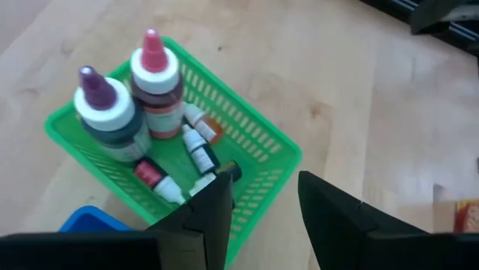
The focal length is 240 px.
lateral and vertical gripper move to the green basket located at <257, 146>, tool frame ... right by 0.2 inches; down by 1.1 inches
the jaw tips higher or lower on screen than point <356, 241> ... higher
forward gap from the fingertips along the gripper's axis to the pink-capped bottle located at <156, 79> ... 1.8 inches
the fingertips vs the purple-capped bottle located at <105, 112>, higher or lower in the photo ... lower
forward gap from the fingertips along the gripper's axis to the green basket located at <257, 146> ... 4.2 inches
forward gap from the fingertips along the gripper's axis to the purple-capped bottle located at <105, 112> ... 1.0 inches
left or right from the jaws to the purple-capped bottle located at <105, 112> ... left
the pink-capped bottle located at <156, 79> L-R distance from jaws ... left by 2.3 inches
